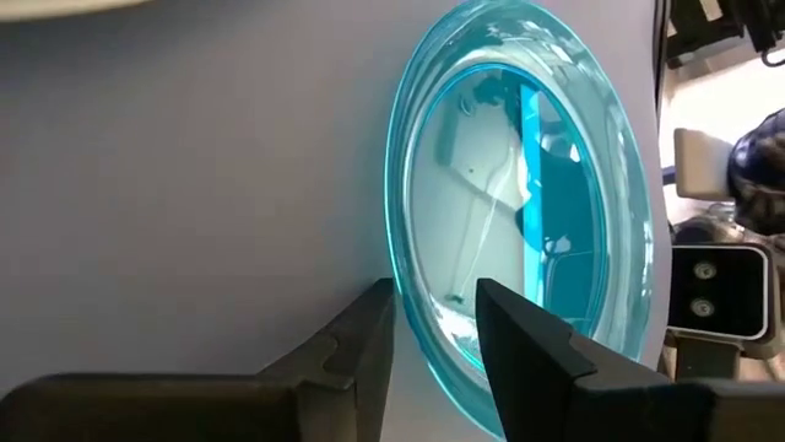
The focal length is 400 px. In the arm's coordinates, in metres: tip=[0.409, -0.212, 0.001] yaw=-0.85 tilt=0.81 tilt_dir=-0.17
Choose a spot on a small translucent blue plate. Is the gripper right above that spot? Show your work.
Small translucent blue plate: at (528, 210)
Spot straight below the gripper: (420, 293)
Gap right in the picture ≈ 0.062 m
Gap up in the picture ≈ 0.031 m
Picture right, in the arm's axes = (cos(yaw), sin(yaw)) = (cos(-0.85), sin(-0.85)) = (0.660, -0.751)
Picture up, in the arm's axes = (-sin(yaw), cos(yaw)) = (0.751, 0.660)
Move = gap right × picture right + gap up × picture up = 0.062 × (0.660, -0.751) + 0.031 × (0.751, 0.660) = (0.064, -0.026) m
Goal = tip + move = (0.409, -0.212) + (0.064, -0.026) = (0.473, -0.238) m
Distance to move = √(0.064² + (-0.026)²) = 0.069 m
Lined up (within 0.02 m)? 0.069 ≥ 0.02, so no
